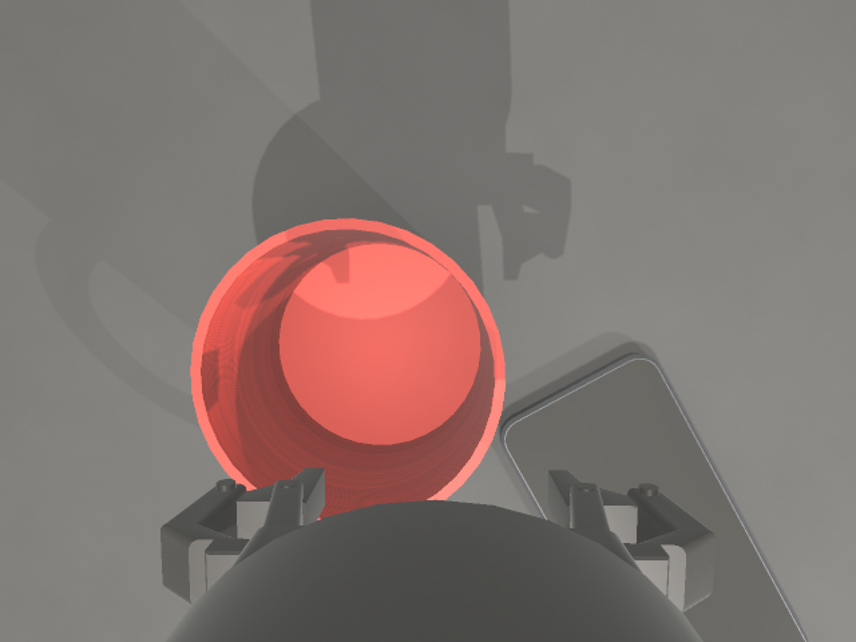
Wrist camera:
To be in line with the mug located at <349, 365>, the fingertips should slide 1.4 inches to the left.
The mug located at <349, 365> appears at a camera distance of 9.7 inches.
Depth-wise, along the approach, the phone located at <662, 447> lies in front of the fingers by 3.1 inches.
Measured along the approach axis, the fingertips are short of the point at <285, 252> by 1.0 inches.
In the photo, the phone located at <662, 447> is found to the right of the gripper.
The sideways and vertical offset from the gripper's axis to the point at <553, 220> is 1.9 inches to the right and 3.1 inches up.
